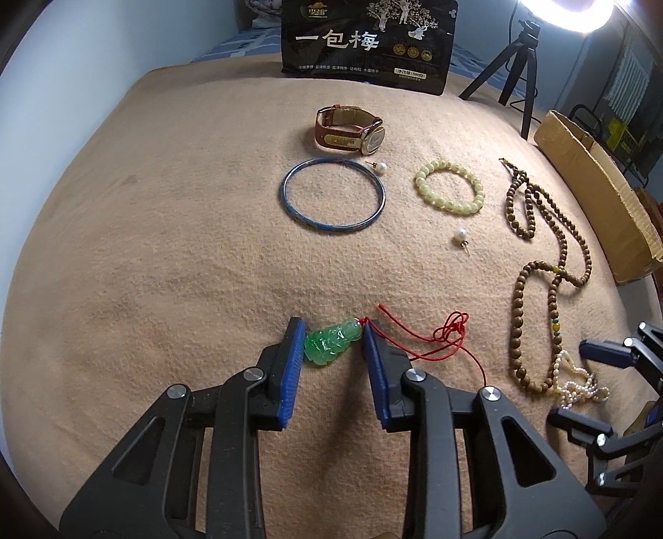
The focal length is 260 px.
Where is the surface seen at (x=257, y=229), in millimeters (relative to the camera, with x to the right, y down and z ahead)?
(-45, -19, 148)

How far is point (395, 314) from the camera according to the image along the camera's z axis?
5.02 inches

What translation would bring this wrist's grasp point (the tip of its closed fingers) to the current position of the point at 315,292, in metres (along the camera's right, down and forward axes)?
(-0.008, -0.019, 0.000)

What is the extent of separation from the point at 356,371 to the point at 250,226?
0.102 metres

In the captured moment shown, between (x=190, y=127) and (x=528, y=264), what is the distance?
0.325 meters

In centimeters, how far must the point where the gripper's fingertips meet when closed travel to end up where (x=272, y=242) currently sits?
5.8

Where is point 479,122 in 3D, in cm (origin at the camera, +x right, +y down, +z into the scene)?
(19.6, -18.6, 26.2)

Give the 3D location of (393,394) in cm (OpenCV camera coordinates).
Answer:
(2.0, 4.3, 7.3)

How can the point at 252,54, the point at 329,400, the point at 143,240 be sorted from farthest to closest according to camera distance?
the point at 252,54, the point at 143,240, the point at 329,400

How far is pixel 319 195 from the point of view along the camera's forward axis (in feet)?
0.543

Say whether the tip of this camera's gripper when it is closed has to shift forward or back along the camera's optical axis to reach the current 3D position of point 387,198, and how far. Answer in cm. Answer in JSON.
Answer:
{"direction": "forward", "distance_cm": 3.9}

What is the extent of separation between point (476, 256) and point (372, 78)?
11.20 inches

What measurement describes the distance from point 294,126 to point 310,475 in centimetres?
25.4

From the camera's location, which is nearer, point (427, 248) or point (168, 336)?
point (168, 336)

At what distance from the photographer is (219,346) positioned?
0.113 meters

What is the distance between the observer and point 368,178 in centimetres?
17.8

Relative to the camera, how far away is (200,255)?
0.137 metres

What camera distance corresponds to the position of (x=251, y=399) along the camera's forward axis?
6.9 centimetres

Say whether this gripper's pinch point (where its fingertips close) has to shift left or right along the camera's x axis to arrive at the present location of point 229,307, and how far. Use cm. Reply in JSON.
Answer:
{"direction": "left", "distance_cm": 5.3}

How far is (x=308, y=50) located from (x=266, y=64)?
0.096m

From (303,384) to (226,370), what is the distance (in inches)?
1.50

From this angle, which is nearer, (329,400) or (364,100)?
(329,400)

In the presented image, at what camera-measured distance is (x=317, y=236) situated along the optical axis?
0.149 meters

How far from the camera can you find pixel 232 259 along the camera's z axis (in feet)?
0.449

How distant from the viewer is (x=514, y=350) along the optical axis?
0.379ft

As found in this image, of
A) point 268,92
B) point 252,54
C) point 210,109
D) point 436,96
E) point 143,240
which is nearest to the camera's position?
point 143,240

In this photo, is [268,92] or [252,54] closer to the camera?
[268,92]
